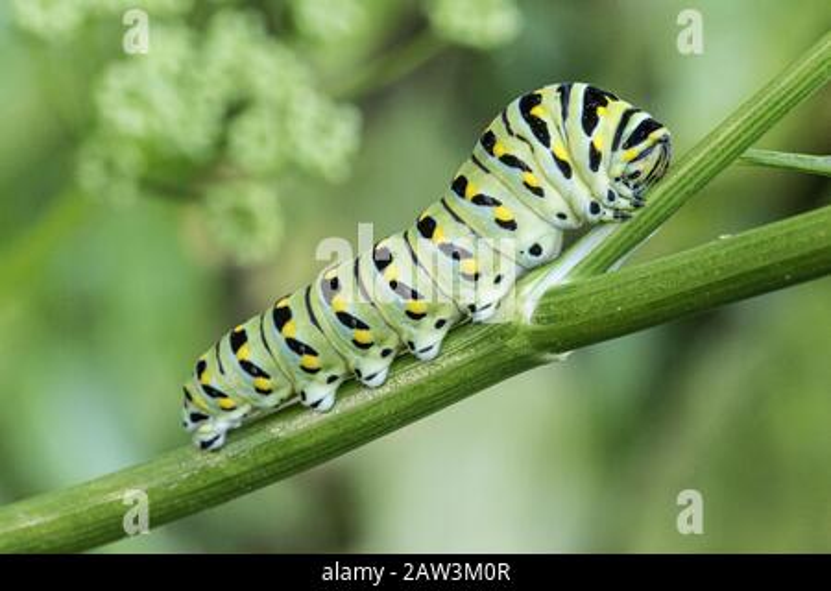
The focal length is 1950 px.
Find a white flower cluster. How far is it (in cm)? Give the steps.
Location: (213, 122)
Opposite edges: (21, 19), (349, 159)
Size in pixels = sqrt((349 - 21)^2 + (159 - 19)^2) = 357 px
Physical size ≈ 4.0 cm
Distance = focal length * physical size / size in pixels = 1950 * 4.0 / 357 = 21.8 cm
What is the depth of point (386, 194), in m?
0.29
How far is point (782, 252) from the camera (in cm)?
14.2
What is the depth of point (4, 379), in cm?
27.1
